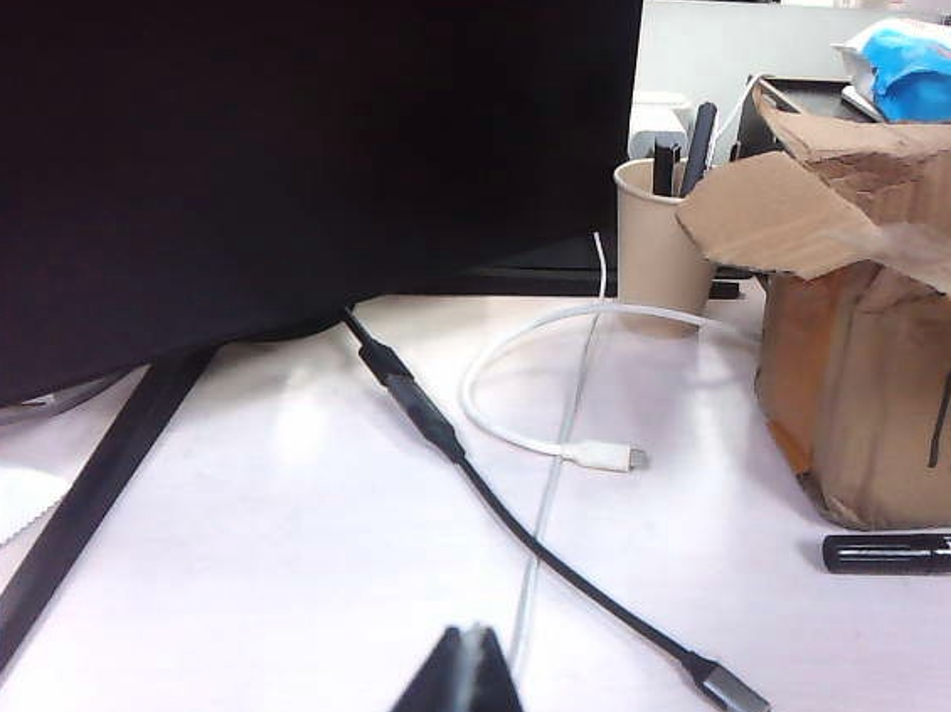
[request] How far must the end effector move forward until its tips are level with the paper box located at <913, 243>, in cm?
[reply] 17.8 cm forward.
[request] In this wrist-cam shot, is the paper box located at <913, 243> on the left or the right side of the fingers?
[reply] I'm going with right.
